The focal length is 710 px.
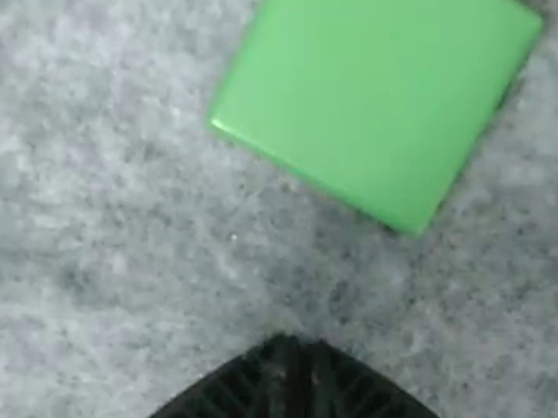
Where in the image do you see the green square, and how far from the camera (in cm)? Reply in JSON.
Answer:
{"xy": [374, 58], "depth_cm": 9.6}

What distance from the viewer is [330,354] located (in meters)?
0.110

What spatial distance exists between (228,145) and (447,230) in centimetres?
3.6

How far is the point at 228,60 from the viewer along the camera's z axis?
106 millimetres

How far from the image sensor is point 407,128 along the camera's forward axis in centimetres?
9.8

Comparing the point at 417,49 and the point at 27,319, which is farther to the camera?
the point at 27,319

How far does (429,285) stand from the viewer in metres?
0.112

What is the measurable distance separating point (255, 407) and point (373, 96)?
4.6cm

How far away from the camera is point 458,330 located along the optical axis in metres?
0.113

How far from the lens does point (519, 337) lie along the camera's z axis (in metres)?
0.113

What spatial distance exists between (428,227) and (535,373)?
31 mm

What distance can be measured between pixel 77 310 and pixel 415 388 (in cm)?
5.6

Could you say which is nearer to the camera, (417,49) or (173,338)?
(417,49)

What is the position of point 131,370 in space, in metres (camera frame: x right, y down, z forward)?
(-0.024, 0.026, 0.117)

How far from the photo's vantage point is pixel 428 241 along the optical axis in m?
0.110

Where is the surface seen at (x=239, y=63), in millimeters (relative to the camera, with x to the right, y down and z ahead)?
(-5, -19, 97)

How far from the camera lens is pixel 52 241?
0.113m
